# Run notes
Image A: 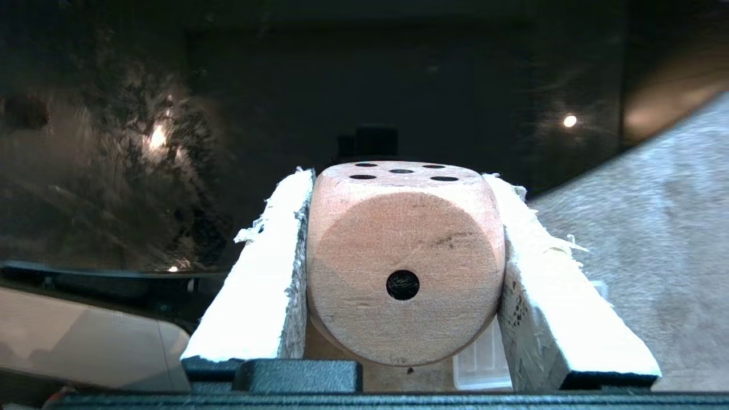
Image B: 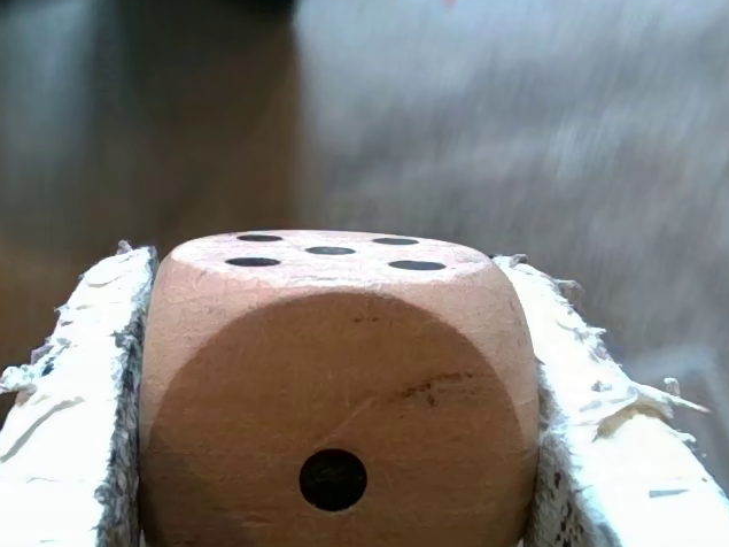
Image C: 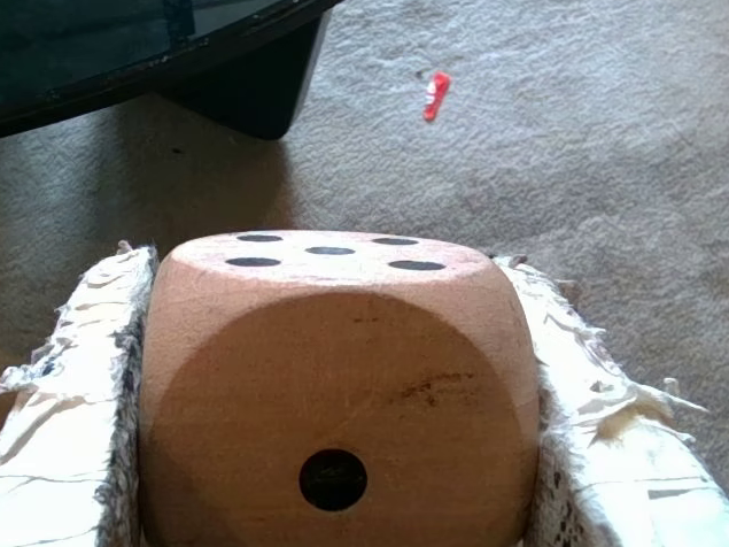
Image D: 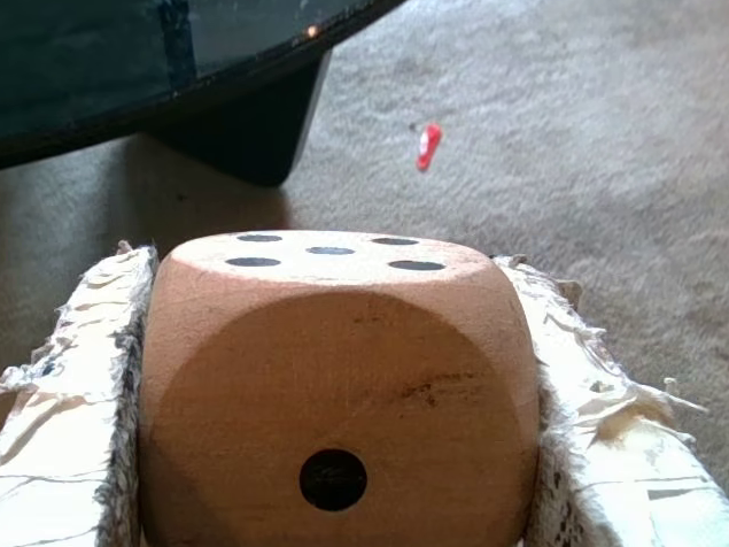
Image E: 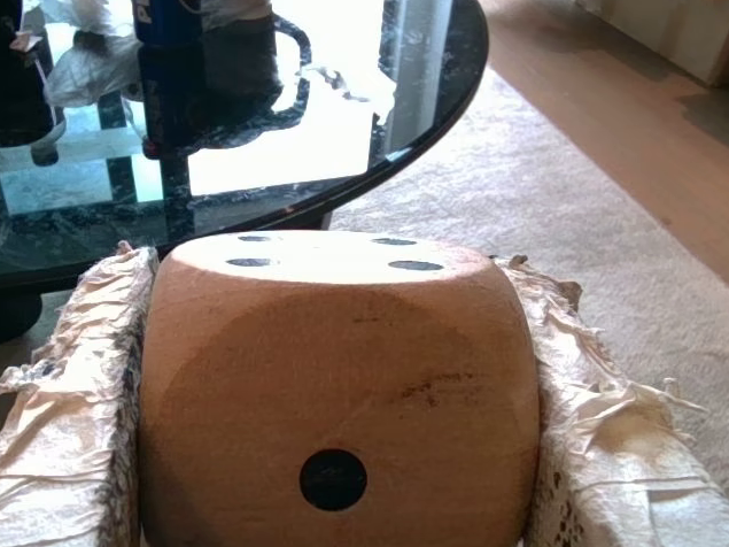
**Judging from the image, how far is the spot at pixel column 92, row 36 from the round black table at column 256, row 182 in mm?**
322

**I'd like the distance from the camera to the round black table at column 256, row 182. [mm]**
555

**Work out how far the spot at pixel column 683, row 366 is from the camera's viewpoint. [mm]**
1092

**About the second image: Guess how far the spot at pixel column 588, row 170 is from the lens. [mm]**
787

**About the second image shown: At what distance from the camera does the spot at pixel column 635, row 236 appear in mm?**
773

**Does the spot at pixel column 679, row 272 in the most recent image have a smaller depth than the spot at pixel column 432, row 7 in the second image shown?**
no

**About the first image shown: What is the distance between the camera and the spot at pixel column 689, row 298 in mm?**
661

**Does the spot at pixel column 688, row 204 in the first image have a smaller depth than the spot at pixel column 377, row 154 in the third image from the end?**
yes

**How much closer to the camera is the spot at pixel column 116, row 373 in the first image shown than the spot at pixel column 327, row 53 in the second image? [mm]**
391

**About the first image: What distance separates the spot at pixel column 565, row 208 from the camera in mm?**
639

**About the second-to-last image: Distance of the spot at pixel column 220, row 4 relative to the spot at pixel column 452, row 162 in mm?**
567

